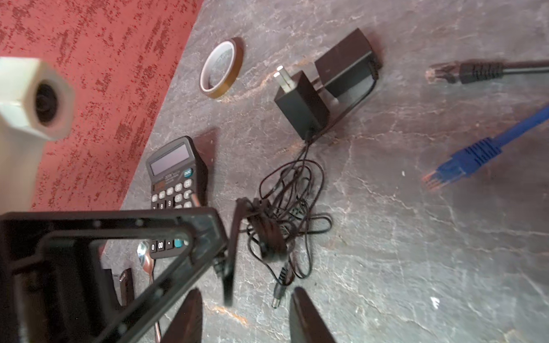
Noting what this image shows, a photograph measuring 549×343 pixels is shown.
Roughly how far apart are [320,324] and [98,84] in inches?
24.52

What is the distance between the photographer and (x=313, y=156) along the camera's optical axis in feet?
0.924

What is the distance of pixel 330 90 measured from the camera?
27.0 cm

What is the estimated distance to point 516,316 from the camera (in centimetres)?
17.1

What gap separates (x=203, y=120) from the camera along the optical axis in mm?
435

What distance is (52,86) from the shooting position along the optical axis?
12.2 cm

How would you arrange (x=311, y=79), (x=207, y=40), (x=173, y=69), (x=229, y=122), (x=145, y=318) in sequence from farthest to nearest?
(x=173, y=69) → (x=207, y=40) → (x=229, y=122) → (x=311, y=79) → (x=145, y=318)

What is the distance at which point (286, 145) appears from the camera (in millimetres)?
308

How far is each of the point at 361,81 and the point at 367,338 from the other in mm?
198

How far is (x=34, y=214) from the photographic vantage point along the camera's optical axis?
92 millimetres

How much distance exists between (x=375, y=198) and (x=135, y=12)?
601 mm

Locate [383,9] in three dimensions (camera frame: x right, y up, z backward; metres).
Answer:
(0.106, 0.151, -0.275)

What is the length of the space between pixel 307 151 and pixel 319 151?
0.013 m

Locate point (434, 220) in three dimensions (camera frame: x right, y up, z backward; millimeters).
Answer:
(106, -29, -205)

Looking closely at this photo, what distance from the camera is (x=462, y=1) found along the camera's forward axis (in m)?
0.229

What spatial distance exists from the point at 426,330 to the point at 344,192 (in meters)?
0.101

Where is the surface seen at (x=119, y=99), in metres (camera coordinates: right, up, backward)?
(-0.340, 0.148, -0.563)

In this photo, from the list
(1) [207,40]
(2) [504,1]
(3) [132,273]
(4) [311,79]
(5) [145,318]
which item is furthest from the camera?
(1) [207,40]

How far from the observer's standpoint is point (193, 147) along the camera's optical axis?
37.1 centimetres

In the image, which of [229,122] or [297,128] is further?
[229,122]

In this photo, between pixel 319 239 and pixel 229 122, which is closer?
pixel 319 239

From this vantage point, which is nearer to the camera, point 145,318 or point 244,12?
point 145,318

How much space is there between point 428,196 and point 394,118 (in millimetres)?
65
